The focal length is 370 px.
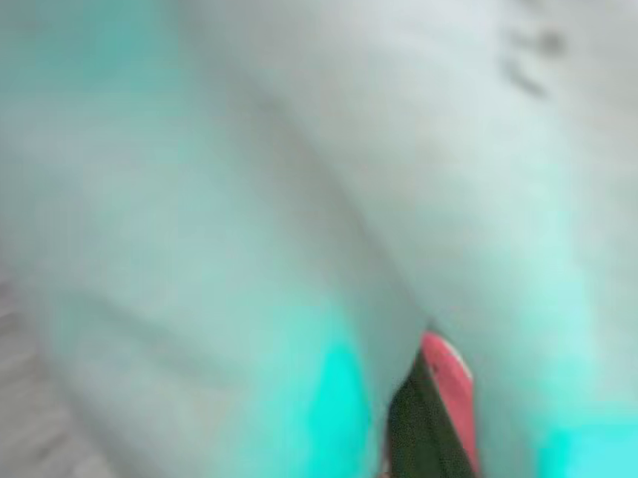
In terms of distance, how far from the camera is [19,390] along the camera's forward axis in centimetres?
74.3

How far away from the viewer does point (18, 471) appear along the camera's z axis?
1.983 feet

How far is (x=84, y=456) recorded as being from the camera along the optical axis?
0.628 metres

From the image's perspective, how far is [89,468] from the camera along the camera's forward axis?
0.607m

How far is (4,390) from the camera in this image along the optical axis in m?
0.744
